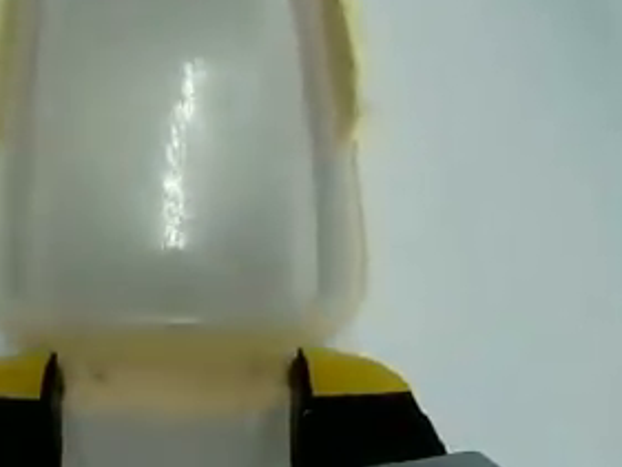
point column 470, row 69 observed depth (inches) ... 6.9
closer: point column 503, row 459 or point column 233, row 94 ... point column 233, row 94
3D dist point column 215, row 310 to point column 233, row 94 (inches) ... 2.4
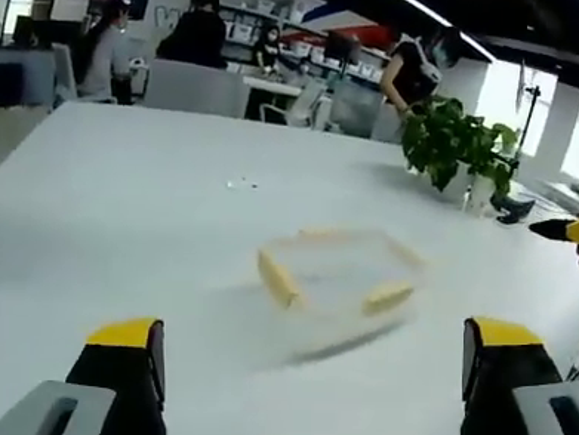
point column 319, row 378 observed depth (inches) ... 10.0
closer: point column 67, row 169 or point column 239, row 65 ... point column 67, row 169
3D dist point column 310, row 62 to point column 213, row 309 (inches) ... 222.0
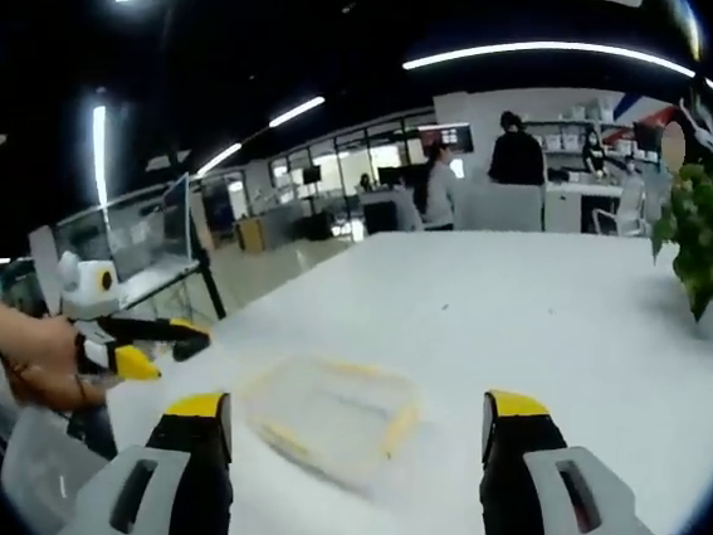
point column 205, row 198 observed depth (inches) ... 198.6
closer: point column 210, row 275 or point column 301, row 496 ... point column 301, row 496
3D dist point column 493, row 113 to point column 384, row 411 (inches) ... 230.5
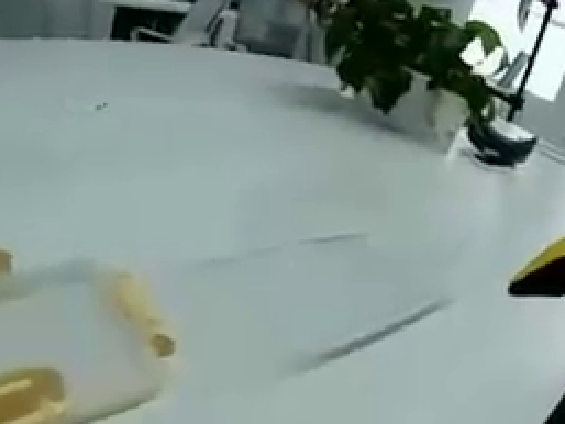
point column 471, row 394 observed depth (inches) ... 10.3
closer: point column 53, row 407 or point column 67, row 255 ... point column 53, row 407
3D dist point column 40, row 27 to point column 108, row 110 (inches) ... 37.4
